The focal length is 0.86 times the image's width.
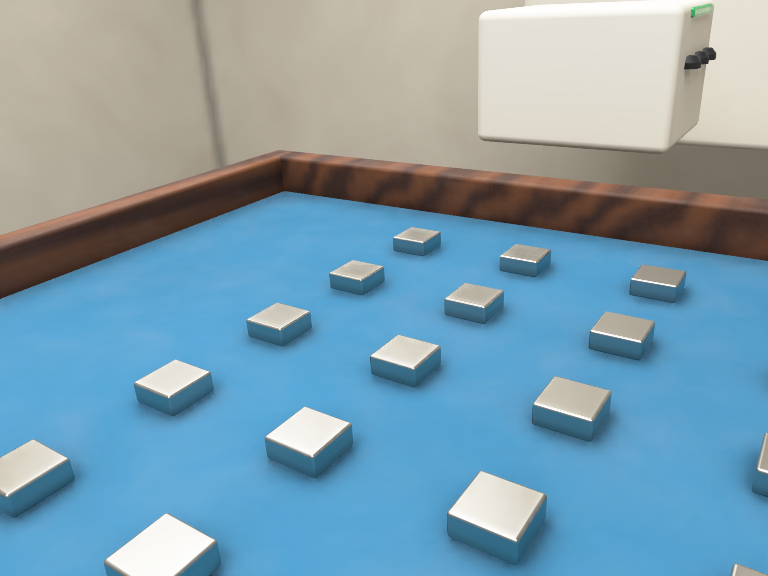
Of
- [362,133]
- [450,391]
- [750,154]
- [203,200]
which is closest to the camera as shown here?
[450,391]

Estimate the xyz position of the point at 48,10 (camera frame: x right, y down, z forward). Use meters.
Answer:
(-0.755, -0.625, 1.493)

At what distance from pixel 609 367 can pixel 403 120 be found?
1.32m

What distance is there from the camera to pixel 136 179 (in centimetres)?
176.4

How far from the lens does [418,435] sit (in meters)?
0.30

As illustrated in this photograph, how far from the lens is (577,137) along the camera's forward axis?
601 millimetres

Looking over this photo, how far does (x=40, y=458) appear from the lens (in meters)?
0.28

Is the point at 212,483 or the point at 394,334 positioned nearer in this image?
the point at 212,483

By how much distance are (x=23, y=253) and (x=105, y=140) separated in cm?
130.8

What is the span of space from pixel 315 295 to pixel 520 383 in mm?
167

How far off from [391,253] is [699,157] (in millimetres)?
969

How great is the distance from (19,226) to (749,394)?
159.3 centimetres

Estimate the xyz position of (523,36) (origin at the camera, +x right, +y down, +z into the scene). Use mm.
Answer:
(125, -225, 595)

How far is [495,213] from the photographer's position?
574 mm

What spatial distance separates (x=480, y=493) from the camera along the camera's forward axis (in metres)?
0.25

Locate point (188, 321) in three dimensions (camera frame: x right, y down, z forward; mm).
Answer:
(-125, 21, 423)

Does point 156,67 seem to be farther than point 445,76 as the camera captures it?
Yes

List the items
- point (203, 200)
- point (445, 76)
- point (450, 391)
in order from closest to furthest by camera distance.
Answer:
point (450, 391) → point (203, 200) → point (445, 76)

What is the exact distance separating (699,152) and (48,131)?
1.41 m

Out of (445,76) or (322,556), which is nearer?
(322,556)

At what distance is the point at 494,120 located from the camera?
0.64 meters

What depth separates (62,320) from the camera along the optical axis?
1.425 ft

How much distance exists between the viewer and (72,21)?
5.063 ft
